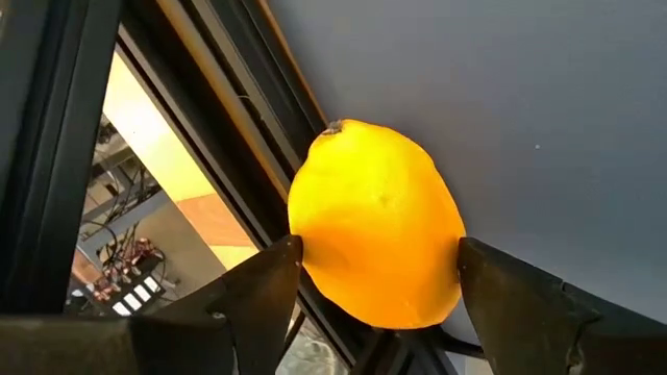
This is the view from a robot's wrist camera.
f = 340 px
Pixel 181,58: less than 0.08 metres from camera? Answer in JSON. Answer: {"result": false}
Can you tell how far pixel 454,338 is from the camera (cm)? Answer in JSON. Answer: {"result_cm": 16.8}
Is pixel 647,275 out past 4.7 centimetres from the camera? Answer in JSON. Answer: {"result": true}
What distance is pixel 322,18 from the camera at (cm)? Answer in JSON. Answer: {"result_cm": 10.9}
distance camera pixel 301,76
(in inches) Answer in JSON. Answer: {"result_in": 5.0}
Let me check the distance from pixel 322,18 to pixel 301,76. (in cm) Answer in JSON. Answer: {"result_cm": 2.4}
